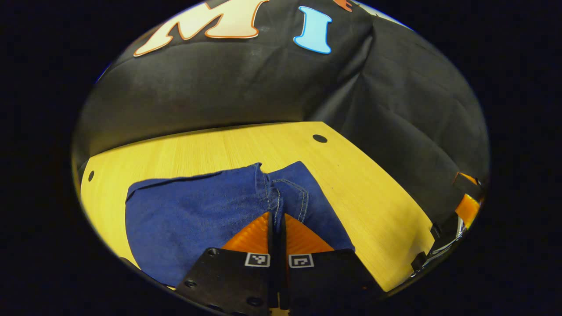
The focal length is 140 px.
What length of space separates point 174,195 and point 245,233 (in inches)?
5.86

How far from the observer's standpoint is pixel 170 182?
178mm

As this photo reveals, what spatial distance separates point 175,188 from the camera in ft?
0.57

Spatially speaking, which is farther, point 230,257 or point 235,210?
point 235,210

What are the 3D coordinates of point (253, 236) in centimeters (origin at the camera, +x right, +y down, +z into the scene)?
(-2.0, 6.5, 9.1)

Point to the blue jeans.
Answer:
(197, 215)

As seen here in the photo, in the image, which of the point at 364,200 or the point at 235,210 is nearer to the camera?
the point at 235,210

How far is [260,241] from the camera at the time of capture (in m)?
0.09

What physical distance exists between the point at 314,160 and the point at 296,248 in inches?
10.54

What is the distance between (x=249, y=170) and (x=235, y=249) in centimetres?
16.6

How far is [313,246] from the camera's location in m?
0.08

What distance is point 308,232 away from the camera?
0.10 meters

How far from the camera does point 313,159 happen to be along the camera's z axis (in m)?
0.33

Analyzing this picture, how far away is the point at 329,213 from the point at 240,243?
147mm

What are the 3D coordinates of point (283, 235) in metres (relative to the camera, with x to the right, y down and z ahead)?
(0.003, 0.067, 0.096)

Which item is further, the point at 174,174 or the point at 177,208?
the point at 174,174

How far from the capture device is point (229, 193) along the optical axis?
0.621 ft

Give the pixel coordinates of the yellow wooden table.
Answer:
[360,184]

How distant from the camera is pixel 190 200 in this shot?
0.17 metres
